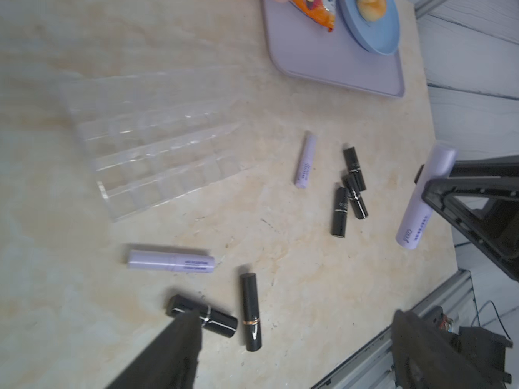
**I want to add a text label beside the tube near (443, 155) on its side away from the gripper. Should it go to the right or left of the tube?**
Right.

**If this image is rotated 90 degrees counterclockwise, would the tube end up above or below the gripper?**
Above.

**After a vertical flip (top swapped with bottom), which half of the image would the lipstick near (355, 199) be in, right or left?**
Right.

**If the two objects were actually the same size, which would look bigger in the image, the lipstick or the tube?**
The tube.

